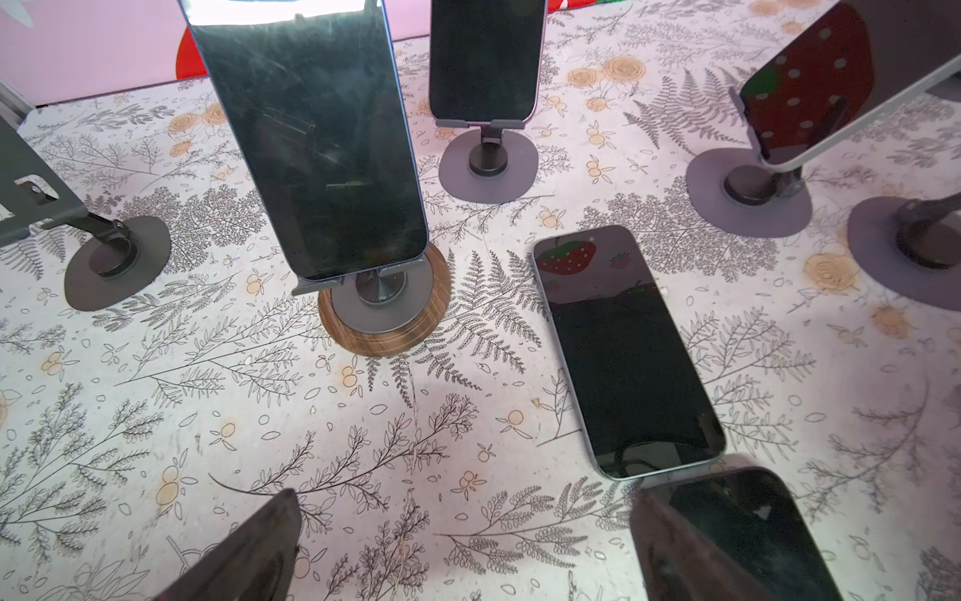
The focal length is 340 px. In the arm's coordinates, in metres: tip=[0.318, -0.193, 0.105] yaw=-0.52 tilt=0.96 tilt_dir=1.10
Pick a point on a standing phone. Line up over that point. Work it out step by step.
Standing phone: pixel (312, 140)
Spot straight below the gripper: (478, 510)
Offset right in the picture ≈ -0.063 m
Offset up in the picture ≈ 0.131 m
Picture right, in the arm's axes = (cos(yaw), sin(yaw)) = (cos(-0.52), sin(-0.52)) = (0.868, -0.497)
Picture up, in the arm's axes = (-sin(yaw), cos(yaw)) = (0.497, 0.868)
Move = offset right × picture right + offset up × picture up = -0.063 × (0.868, -0.497) + 0.131 × (0.497, 0.868) = (0.010, 0.145) m
Target = tip + move = (0.318, -0.193) + (0.010, 0.145) = (0.328, -0.048) m
Distance to move = √(0.010² + 0.145²) = 0.145 m
Lined up to begin with (within 0.02 m)? 0.145 ≥ 0.02, so no
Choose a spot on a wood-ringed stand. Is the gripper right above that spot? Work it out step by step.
Wood-ringed stand: pixel (384, 322)
Spot straight below the gripper: (478, 510)
Offset right in the picture ≈ -0.058 m
Offset up in the picture ≈ 0.101 m
Picture right, in the arm's axes = (cos(yaw), sin(yaw)) = (cos(-0.52), sin(-0.52)) = (0.868, -0.497)
Picture up, in the arm's axes = (-sin(yaw), cos(yaw)) = (0.497, 0.868)
Move = offset right × picture right + offset up × picture up = -0.058 × (0.868, -0.497) + 0.101 × (0.497, 0.868) = (0.000, 0.116) m
Target = tip + move = (0.318, -0.193) + (0.000, 0.116) = (0.318, -0.077) m
Distance to move = √(0.000² + 0.116²) = 0.116 m
Lined up (within 0.02 m)? 0.116 ≥ 0.02, so no
